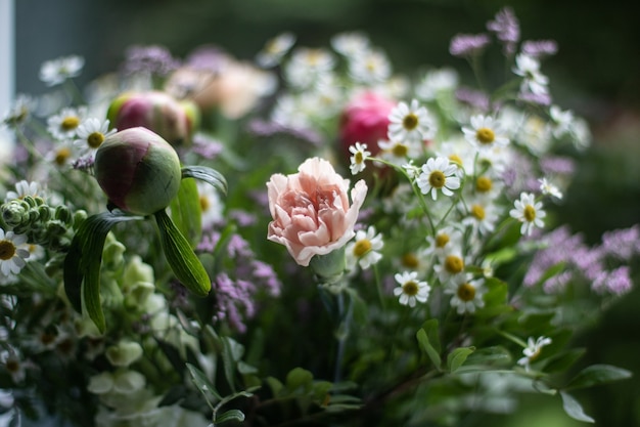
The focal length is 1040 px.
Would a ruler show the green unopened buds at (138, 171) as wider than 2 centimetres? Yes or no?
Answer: Yes.
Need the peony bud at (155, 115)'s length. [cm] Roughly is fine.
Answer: It measures roughly 5 centimetres.
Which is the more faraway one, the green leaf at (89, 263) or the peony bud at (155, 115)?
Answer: The more distant is the peony bud.
